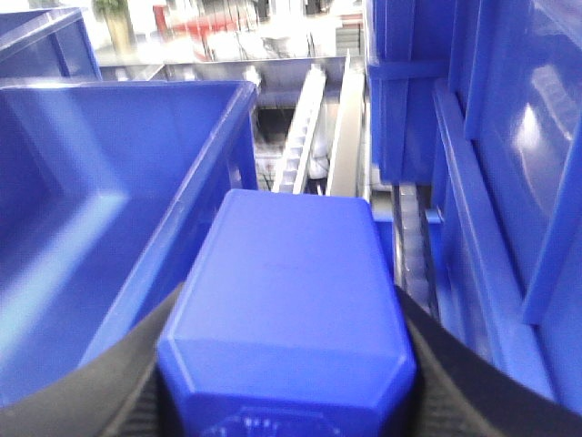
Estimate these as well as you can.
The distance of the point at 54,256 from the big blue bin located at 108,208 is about 102 mm.
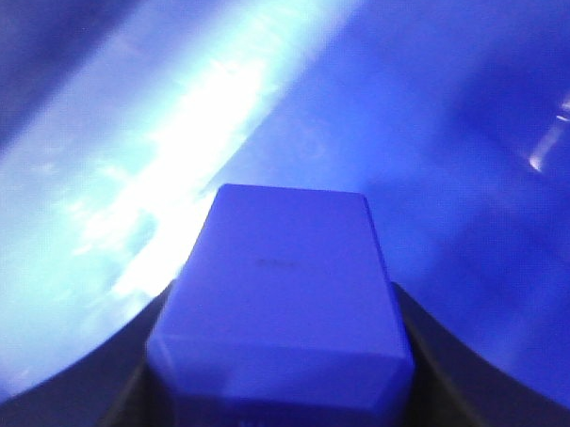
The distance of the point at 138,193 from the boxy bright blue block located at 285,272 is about 177 mm.
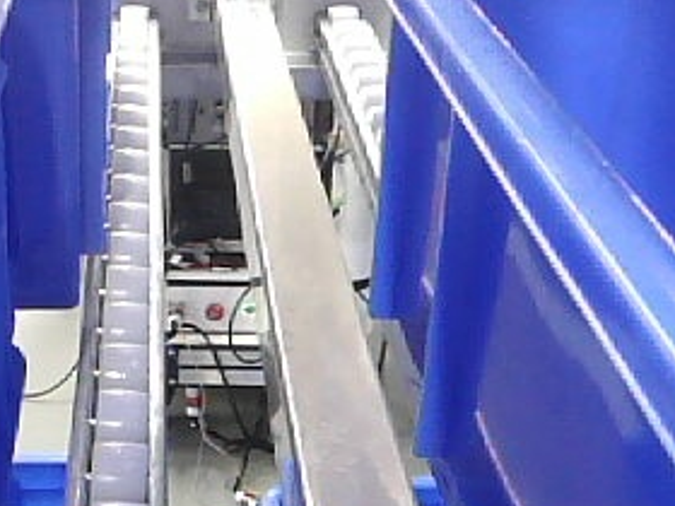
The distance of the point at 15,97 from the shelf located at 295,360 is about 151 mm.
